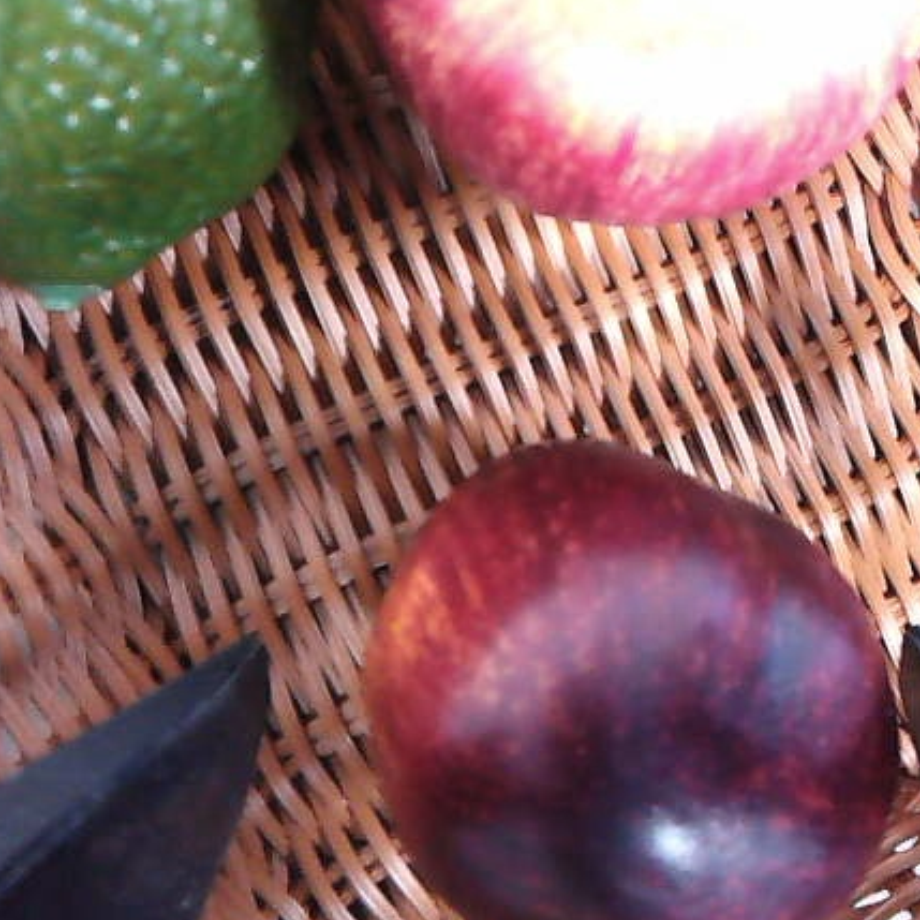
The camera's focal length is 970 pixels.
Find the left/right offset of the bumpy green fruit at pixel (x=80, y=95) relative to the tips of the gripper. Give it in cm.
Around 5.5 centimetres left.
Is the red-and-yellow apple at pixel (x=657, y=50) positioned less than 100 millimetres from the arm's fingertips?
Yes
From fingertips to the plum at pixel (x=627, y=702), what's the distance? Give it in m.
The plum at pixel (x=627, y=702) is 0.025 metres away.
